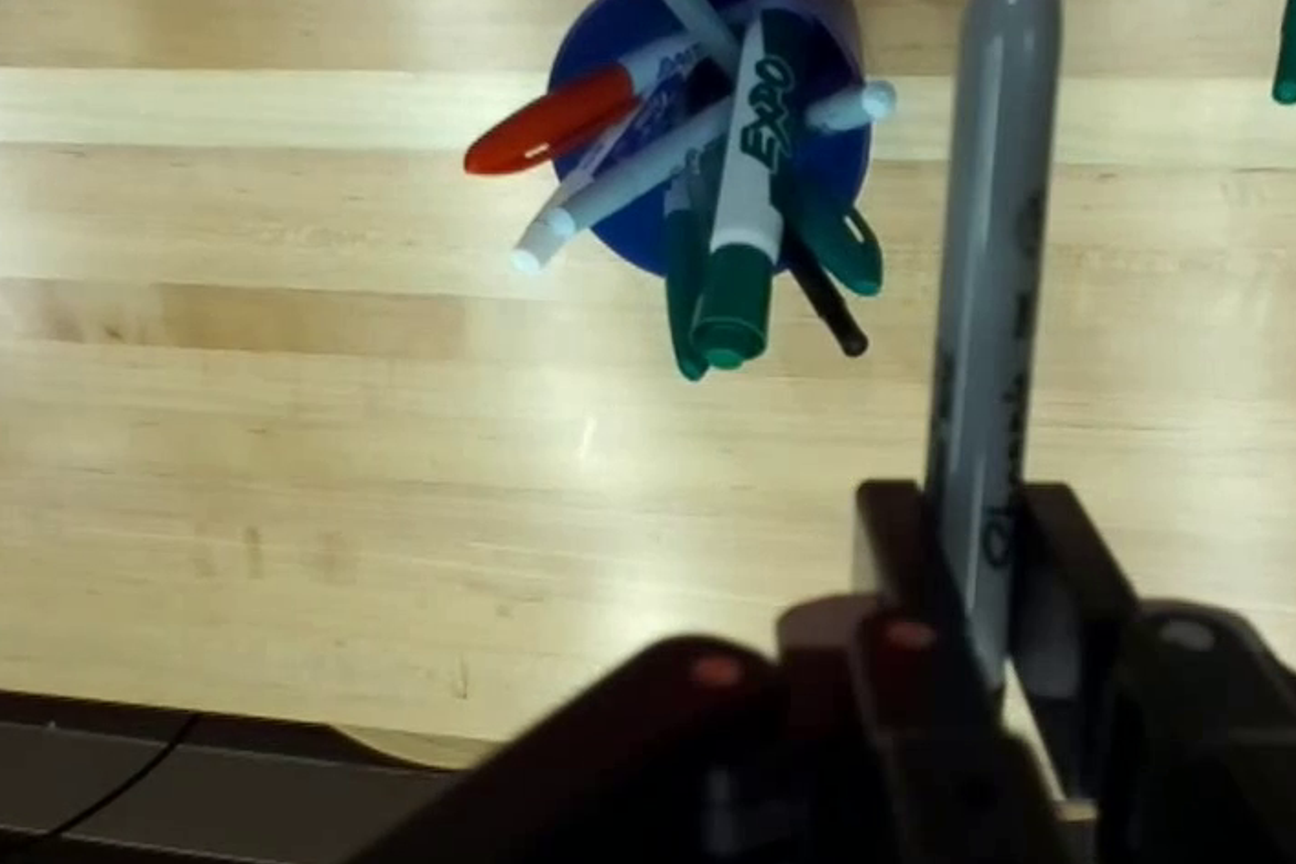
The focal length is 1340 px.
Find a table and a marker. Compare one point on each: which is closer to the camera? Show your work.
Table: pixel (107, 469), depth ≈ 53.2 cm
Marker: pixel (998, 249), depth ≈ 15.3 cm
Comparison: 15.3 < 53.2
Answer: marker
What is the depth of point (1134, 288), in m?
0.43
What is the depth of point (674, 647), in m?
0.12
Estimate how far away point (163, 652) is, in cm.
58.5
